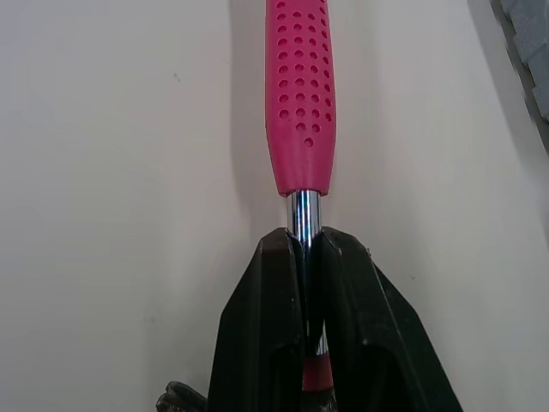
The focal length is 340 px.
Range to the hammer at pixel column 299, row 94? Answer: 10.2 cm
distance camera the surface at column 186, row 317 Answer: 10.7 cm
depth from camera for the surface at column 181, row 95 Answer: 12.5 cm
